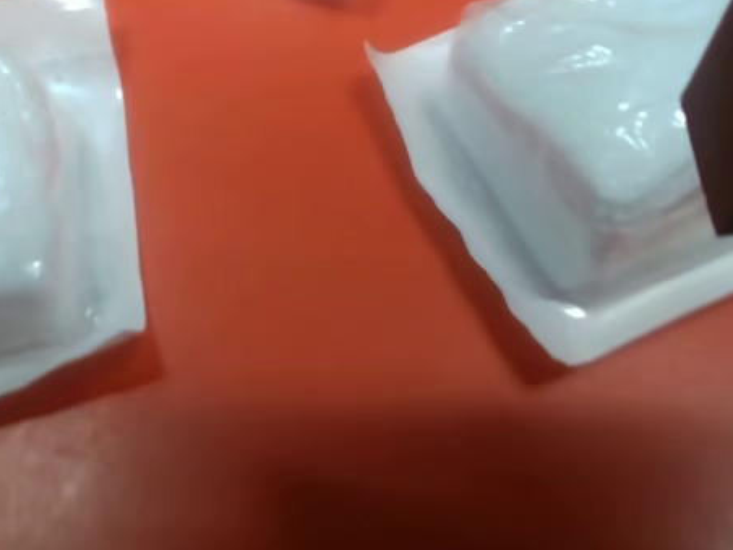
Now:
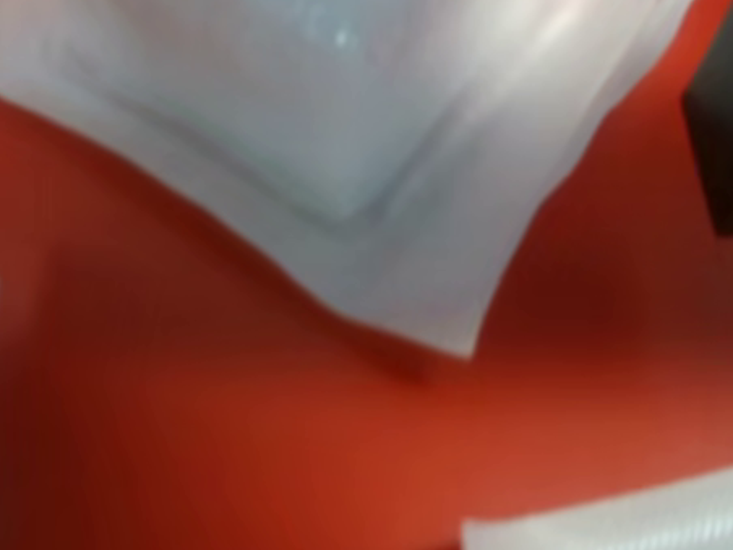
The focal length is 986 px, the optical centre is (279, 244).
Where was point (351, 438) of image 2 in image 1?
[304, 42]
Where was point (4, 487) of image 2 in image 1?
[128, 92]
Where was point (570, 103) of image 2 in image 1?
out of view
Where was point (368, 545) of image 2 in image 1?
[321, 83]
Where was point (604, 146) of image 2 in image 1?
out of view
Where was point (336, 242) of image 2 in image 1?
out of view
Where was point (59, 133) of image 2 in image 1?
out of view
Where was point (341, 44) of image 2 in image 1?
out of view
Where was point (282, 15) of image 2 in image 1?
out of view
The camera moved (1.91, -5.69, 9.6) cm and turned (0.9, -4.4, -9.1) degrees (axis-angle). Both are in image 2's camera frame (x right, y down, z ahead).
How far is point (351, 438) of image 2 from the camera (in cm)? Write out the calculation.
Match in image 1: (304, 42)
Lens distortion: small
With the camera's turn undone = (304, 42) rotated by (-0.9, 4.4, 9.1) degrees = (410, 69)
Parallax in y = 69 - 438 = -369 px
Pixels from centre = 69 - 244 = -175 px
Depth = (focal length * move down - pixels from centre * move ahead) / parallax = (986 * (-5.69) - (-175) * 9.6) / (-369) = (-5610.34 - (-1680)) / (-369) = -3930.34 / (-369) = 10.7 cm
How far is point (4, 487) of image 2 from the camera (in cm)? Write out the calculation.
Match in image 1: (128, 92)
Lens distortion: small
With the camera's turn undone = (128, 92) rotated by (-0.9, 4.4, 9.1) degrees = (229, 93)
Parallax in y = 93 - 487 = -394 px
Pixels from centre = 93 - 244 = -151 px
Depth = (focal length * move down - pixels from centre * move ahead) / parallax = (986 * (-5.69) - (-151) * 9.6) / (-394) = (-5610.34 - (-1449.6)) / (-394) = -4160.74 / (-394) = 10.6 cm
